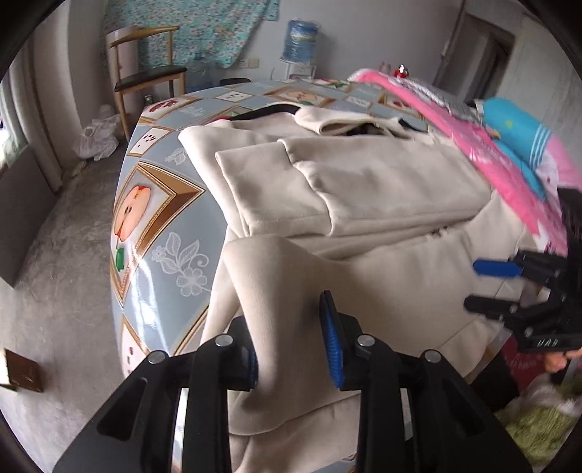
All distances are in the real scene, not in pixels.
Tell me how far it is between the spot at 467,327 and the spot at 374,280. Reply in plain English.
Roughly 3.9 inches.
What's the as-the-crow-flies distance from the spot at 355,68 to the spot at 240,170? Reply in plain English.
Best guess: 91.2 inches.
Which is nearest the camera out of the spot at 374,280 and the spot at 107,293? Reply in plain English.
That's the spot at 374,280.
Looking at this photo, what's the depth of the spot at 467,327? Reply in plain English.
About 5.3 inches from the camera.
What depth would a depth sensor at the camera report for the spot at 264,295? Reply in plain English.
Estimated at 3.7 inches.
